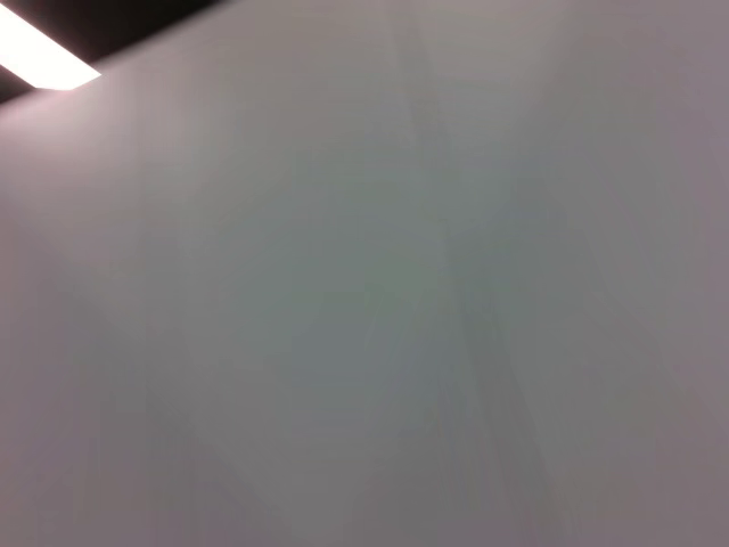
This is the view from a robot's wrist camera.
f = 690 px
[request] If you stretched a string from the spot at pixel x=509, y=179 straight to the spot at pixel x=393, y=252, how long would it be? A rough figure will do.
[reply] They're about 96 mm apart.
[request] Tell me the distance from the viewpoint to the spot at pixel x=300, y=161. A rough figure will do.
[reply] Looks like 543 mm.
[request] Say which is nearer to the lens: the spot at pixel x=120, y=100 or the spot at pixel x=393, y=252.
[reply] That would be the spot at pixel x=393, y=252.
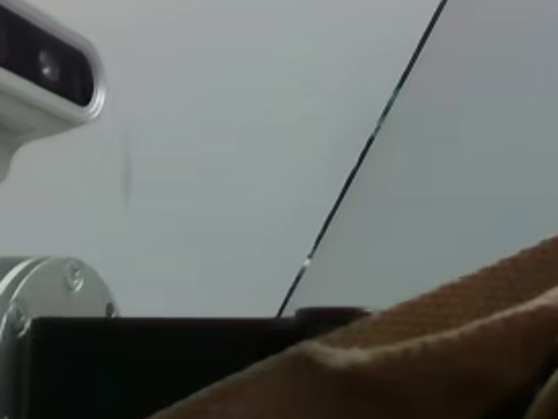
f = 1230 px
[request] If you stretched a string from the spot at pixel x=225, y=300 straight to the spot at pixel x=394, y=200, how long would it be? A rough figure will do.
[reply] They're about 147 mm apart.
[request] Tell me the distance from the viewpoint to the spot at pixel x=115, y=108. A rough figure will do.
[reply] Looks like 856 mm.
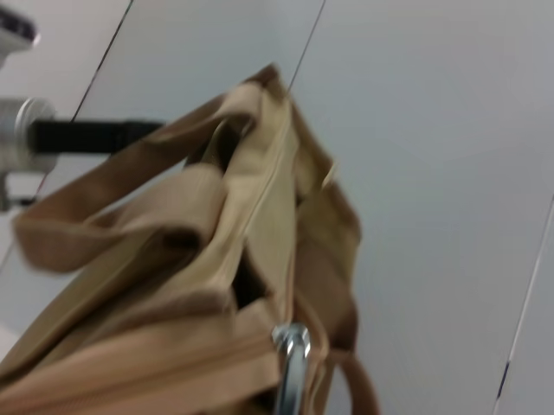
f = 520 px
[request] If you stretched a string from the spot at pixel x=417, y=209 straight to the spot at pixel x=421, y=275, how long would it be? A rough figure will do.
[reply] They're about 85 mm apart.
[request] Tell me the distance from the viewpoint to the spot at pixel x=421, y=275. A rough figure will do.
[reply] Looks like 646 mm.
